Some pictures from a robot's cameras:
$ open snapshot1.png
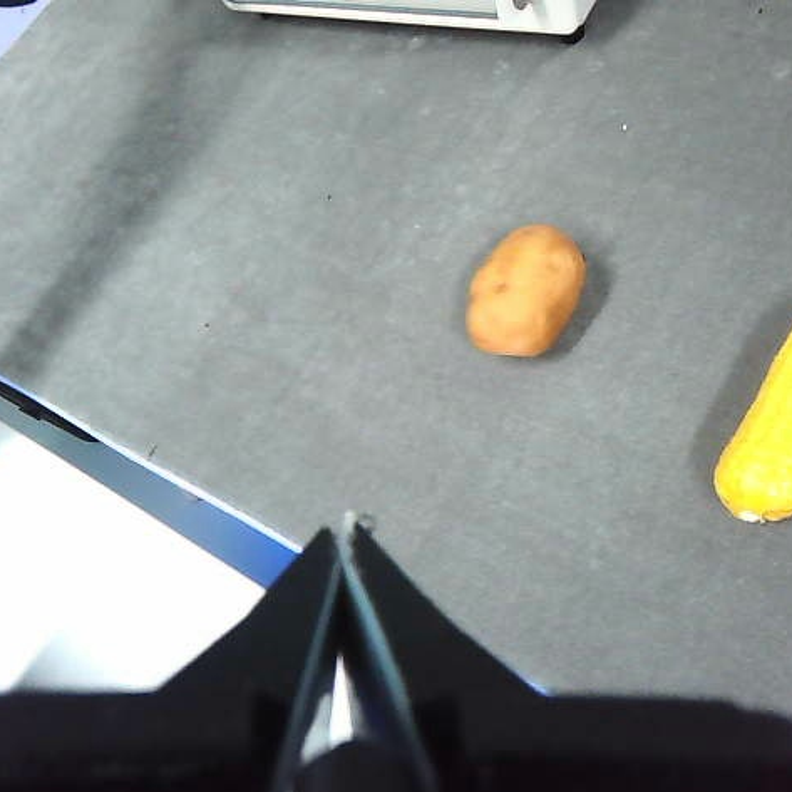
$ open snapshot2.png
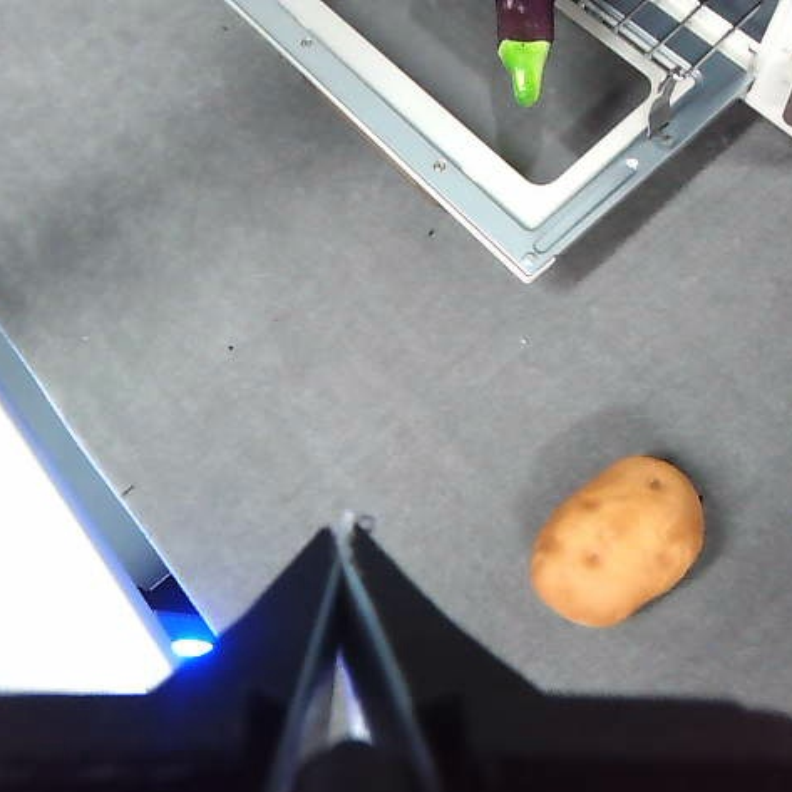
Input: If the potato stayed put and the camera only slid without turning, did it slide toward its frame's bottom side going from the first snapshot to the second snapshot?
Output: no
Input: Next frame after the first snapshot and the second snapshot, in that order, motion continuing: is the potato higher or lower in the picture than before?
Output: lower
